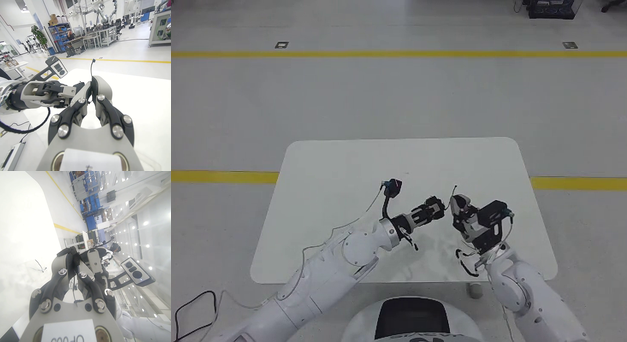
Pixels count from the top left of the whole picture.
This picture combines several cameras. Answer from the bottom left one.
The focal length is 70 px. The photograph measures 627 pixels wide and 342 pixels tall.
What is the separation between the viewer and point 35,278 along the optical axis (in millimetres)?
276

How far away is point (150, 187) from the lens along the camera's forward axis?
4560 mm

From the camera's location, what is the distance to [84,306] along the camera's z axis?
0.203 ft

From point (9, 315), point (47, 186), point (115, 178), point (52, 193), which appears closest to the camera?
point (9, 315)

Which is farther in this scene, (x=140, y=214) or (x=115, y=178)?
(x=140, y=214)

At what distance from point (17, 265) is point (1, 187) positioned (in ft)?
0.911

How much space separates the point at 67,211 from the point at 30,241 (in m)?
3.133

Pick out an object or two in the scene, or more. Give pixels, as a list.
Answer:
- thin black strand [73, 287]

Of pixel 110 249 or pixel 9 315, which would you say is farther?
pixel 110 249

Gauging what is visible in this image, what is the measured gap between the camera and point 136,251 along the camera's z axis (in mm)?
6042

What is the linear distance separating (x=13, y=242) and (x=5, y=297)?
0.176 m

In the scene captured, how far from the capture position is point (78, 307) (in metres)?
0.060

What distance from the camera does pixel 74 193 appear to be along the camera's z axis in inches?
170.63

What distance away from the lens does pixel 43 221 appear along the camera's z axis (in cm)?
39.4

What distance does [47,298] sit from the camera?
2.35 inches

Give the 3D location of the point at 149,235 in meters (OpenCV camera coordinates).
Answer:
(3.707, -1.285, 4.964)

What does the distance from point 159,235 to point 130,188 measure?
123.82 inches

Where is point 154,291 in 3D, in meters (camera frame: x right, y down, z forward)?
(4.090, 2.105, 5.128)
